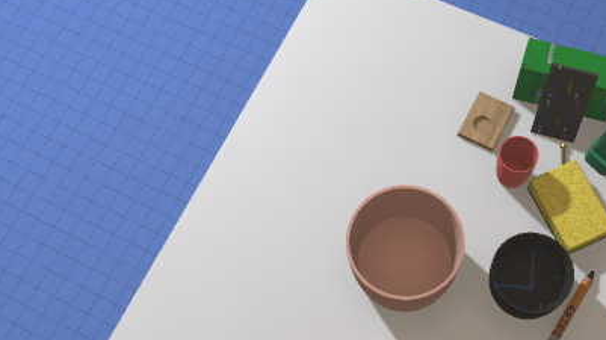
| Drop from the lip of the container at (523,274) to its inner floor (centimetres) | 6 |
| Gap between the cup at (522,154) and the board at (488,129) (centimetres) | 2 |
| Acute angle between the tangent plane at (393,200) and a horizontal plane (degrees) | 88 |
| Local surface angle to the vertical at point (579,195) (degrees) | 90 |
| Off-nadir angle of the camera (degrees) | 22 |
